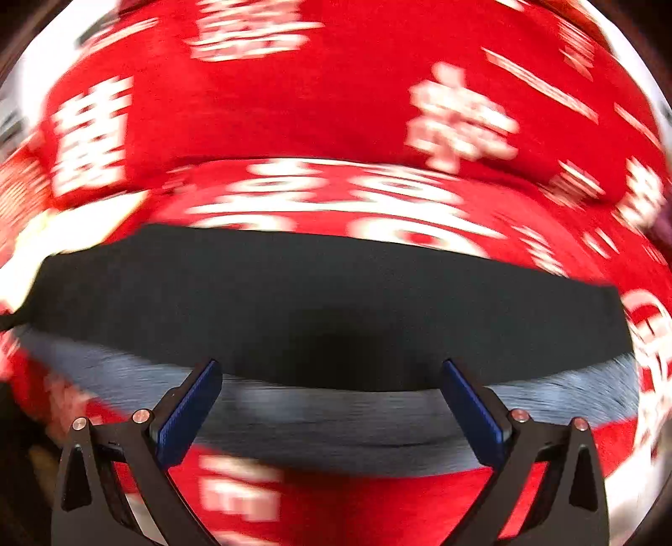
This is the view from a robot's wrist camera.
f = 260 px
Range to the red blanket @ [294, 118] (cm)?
37.3 cm
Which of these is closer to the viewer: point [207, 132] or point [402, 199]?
Point [402, 199]
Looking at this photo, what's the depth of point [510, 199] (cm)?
34.5 cm
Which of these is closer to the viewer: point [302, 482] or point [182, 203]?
Point [302, 482]
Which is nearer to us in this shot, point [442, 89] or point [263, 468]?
Point [263, 468]
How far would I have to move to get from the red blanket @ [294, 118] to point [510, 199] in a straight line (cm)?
39.6 cm
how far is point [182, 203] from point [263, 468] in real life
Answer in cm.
41.6 cm
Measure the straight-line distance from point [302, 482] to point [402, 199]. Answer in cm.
32.3 cm
